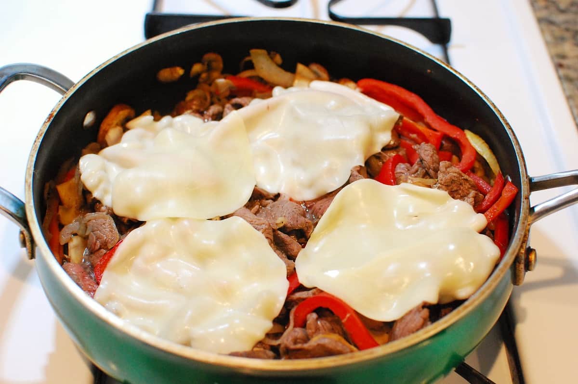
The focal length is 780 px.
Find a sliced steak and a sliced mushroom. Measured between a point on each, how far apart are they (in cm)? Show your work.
Sliced steak: at (312, 345), depth ≈ 39.3 cm
Sliced mushroom: at (113, 121), depth ≈ 51.5 cm
Gap across the image ≈ 17.7 cm
Depth gap = 51.5 - 39.3 = 12.2 cm
Distance = √(gap across the image² + depth gap²) = √(17.7² + 12.2²) = 21.5 cm
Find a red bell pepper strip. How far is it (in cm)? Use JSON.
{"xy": [422, 113], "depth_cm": 52.8}
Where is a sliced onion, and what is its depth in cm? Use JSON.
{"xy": [483, 150], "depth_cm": 49.8}
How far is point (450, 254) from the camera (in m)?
0.418
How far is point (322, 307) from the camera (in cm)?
42.4
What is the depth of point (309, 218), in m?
0.473
